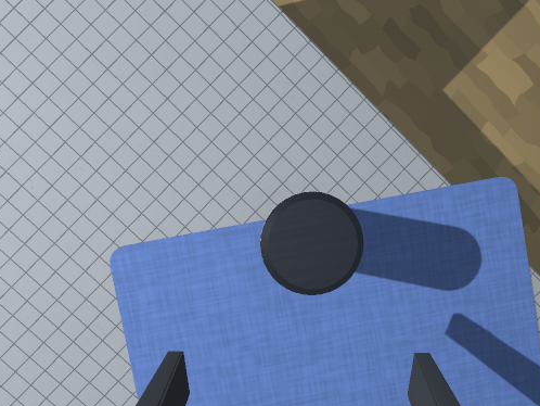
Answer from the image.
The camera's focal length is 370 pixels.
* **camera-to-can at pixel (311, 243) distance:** 18.0 cm
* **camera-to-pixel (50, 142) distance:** 32.0 cm
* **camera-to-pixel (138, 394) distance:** 31.4 cm
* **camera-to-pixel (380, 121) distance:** 31.7 cm
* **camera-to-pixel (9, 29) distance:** 32.2 cm
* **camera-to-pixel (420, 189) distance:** 31.6 cm
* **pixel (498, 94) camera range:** 124.7 cm
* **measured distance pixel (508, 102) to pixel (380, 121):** 122.3 cm
